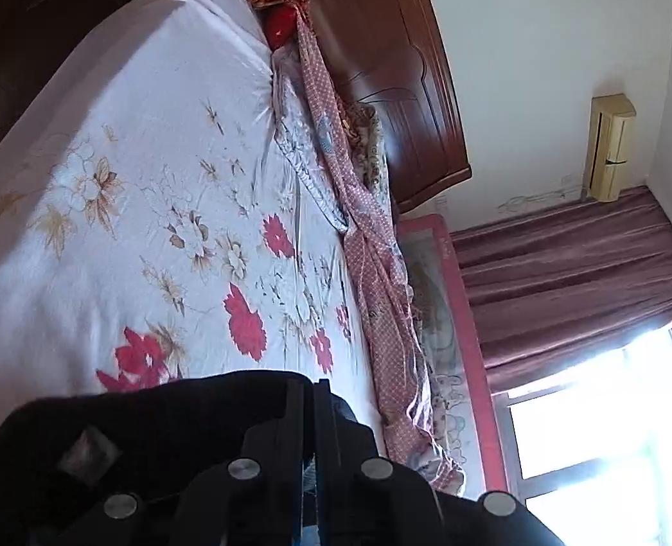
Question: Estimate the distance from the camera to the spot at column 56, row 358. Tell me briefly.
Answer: About 0.21m from the camera.

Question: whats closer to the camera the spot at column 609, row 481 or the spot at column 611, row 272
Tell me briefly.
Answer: It's the spot at column 609, row 481.

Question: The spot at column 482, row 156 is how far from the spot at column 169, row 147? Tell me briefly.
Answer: Around 2.31m.

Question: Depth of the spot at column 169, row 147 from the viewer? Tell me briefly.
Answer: Looks like 0.43m.

